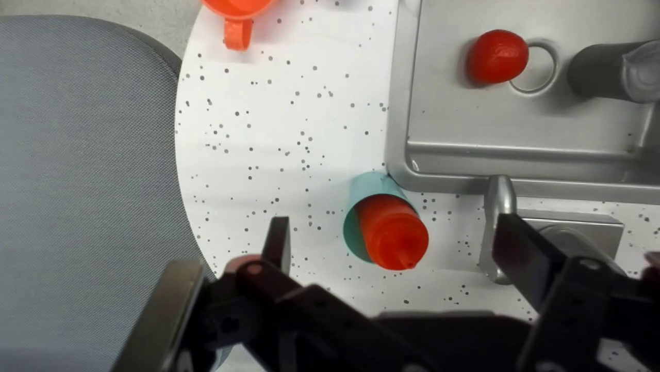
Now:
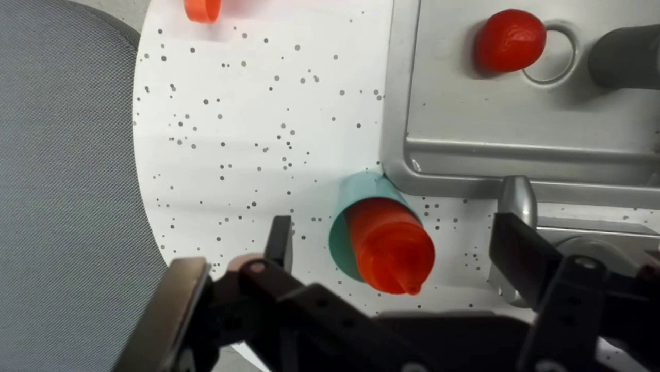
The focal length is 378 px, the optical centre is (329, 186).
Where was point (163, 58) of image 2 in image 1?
[201, 77]
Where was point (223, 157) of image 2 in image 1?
[250, 160]
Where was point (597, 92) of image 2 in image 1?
[575, 100]
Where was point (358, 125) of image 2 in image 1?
[366, 132]
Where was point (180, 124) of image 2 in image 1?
[215, 132]
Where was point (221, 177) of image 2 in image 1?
[249, 177]
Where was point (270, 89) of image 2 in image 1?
[291, 102]
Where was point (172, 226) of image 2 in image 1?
[207, 219]
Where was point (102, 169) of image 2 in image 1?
[138, 170]
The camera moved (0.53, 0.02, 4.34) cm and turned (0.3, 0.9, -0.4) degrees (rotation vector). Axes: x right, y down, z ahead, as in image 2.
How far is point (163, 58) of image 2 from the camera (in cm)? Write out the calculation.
Match in image 1: (201, 77)
Lens distortion: small
Without the rotation = (201, 77) rotated by (-0.3, -0.9, 0.4) degrees = (195, 78)
Disparity in x = 195 - 163 = 32 px
Pixels from centre = 195 - 329 = -134 px
Depth = (focal length * move right - pixels from centre * move ahead) / disparity = (378 * 0.53 - (-134) * 4.34) / 32 = (200.34 - (-581.56)) / 32 = 781.9 / 32 = 24.4 cm
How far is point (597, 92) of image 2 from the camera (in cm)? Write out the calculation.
Match in image 1: (575, 100)
Lens distortion: small
Without the rotation = (575, 100) rotated by (-0.3, -0.9, 0.4) degrees = (567, 105)
Disparity in x = 567 - 597 = -30 px
Pixels from centre = 567 - 329 = 238 px
Depth = (focal length * move right - pixels from centre * move ahead) / disparity = (378 * 0.53 - 238 * 4.34) / (-30) = (200.34 - 1032.92) / (-30) = -832.58 / (-30) = 27.8 cm
